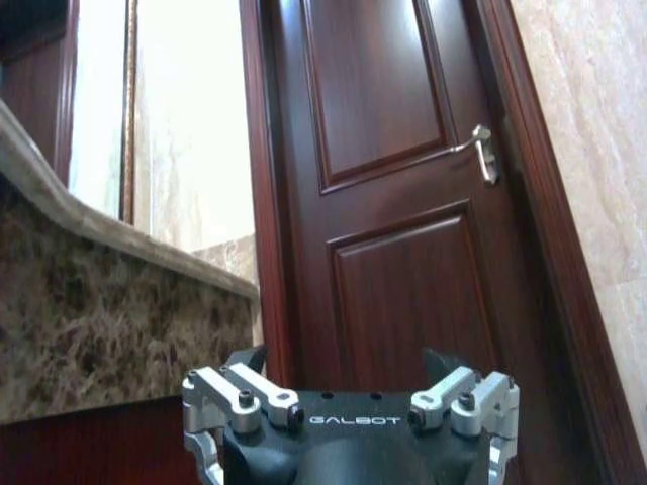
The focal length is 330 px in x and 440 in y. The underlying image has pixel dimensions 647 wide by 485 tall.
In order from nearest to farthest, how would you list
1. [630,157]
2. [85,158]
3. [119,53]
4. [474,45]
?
[630,157] → [474,45] → [119,53] → [85,158]

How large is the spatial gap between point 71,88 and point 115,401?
4.327ft

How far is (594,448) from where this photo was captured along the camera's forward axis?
72.4 cm

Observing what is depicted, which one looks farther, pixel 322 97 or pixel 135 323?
pixel 322 97

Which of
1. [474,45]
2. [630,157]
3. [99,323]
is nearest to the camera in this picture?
[99,323]

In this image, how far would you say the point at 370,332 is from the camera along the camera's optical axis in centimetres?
98.8

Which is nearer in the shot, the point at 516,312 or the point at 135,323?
the point at 135,323

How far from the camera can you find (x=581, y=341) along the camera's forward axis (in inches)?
29.42

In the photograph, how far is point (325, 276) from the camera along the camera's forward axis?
1055mm

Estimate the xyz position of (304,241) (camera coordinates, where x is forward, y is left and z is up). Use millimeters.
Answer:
(1093, 76, 10)

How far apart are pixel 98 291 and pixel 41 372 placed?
11.7 cm

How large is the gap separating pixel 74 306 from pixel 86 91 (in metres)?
1.19

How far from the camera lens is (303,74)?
1.22m

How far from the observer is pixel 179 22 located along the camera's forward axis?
4.301 ft

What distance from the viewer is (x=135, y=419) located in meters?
0.53

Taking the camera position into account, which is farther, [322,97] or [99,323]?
[322,97]

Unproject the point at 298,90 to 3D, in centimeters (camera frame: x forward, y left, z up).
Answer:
(121.5, 10.7, 43.1)

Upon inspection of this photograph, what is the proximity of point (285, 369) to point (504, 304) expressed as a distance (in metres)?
0.62

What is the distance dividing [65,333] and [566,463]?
1055mm

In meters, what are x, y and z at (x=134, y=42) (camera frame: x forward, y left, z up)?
(1.179, 0.696, 0.550)

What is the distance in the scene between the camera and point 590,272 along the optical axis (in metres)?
0.78

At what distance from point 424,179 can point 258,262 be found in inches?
21.63

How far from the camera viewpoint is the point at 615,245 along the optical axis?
0.78 m
